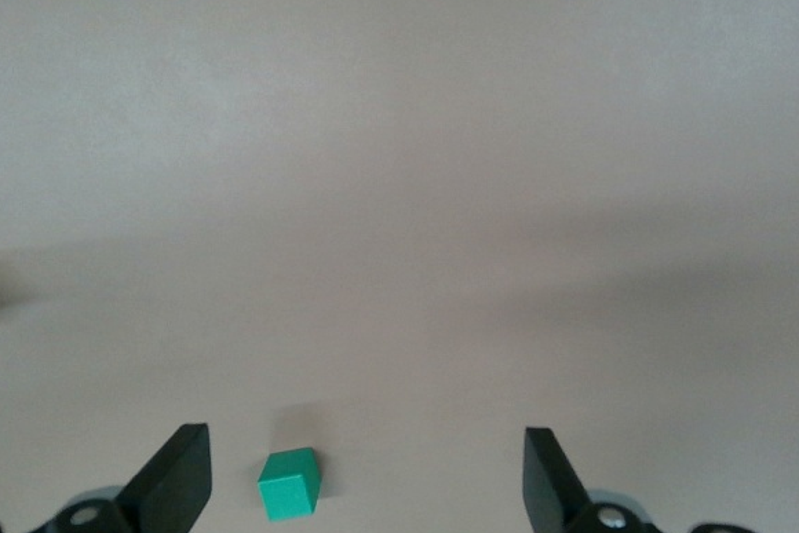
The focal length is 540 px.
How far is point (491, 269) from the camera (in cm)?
55.3
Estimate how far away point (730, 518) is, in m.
0.617
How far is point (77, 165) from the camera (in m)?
0.528
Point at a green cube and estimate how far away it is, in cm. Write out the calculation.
Pixel: (289, 478)
Edge pixels: (284, 452), (295, 516)
Size in the image = sqrt((295 - 284)^2 + (516 - 452)^2) = 65 px
Real size: about 6.5 cm
Distance = focal length * real size / size in the image = 540 * 6.5 / 65 = 54.0 cm
